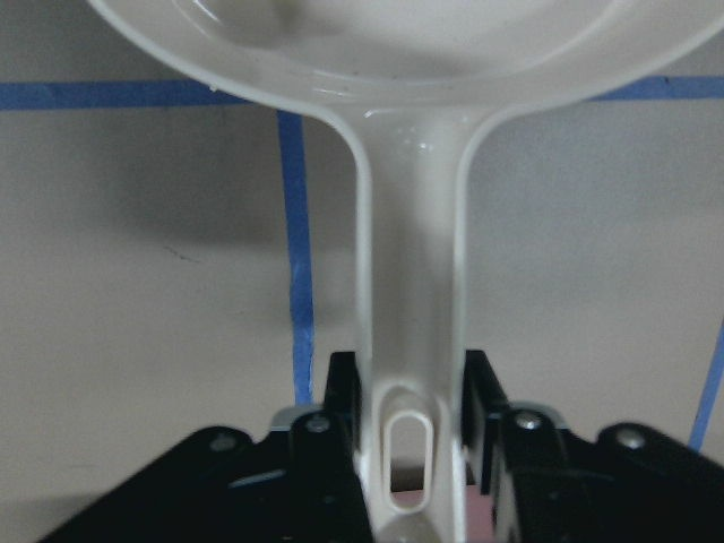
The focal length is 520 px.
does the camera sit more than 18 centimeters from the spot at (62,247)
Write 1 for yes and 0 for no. 1
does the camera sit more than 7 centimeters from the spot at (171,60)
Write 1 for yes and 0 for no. 1
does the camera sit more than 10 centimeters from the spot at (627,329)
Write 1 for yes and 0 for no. 1
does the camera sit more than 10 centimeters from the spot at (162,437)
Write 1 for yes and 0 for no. 1
